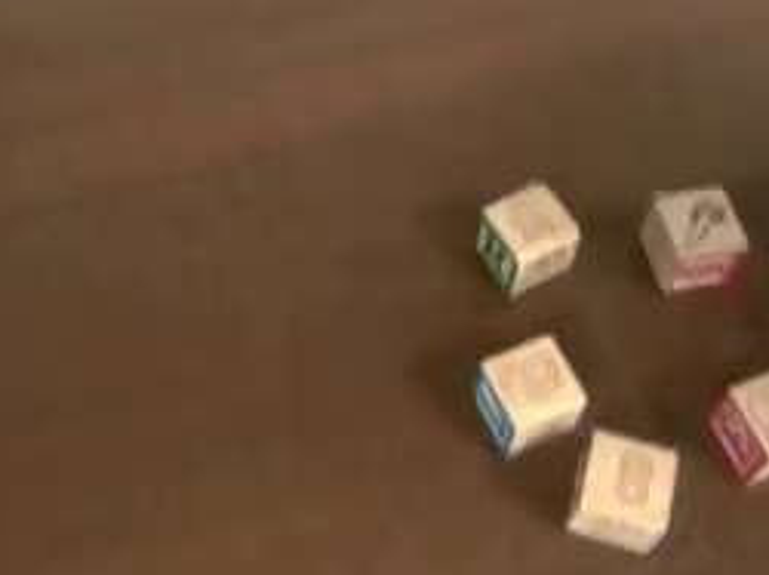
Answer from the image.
range to the block at x=625, y=481 ... 35.4 centimetres
the block at x=625, y=481 measured width ... 3.3 centimetres
